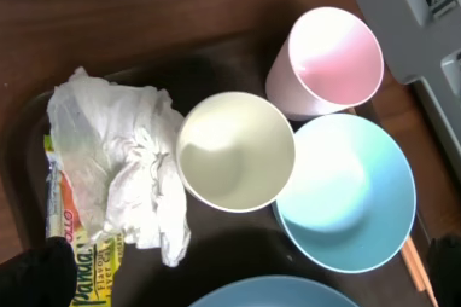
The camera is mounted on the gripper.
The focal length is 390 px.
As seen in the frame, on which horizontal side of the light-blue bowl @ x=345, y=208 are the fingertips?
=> Left
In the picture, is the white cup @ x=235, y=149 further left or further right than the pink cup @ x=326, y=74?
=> Left
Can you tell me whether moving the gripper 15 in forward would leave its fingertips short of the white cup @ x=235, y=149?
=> No
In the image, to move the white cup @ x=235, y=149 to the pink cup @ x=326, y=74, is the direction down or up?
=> Up
